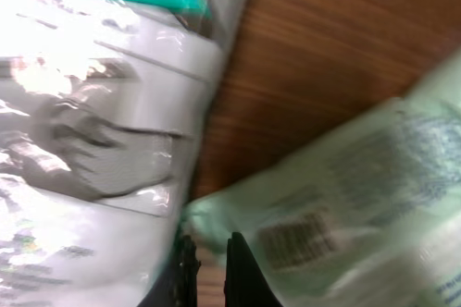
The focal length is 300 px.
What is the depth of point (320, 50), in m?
0.10
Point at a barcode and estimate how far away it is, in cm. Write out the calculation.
Position in the image: (299, 241)
Opposite edges: (264, 253), (331, 231)
Span in the image = √((331 - 264)² + (253 - 231)²) = 71 px
Physical span ≈ 2.4 cm
Depth = focal length × physical span / span in the image = 300 × 2.4 / 71 = 10.1 cm
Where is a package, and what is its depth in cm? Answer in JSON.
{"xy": [80, 69], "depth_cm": 6.7}
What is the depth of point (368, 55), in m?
0.10
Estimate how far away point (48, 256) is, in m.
0.08
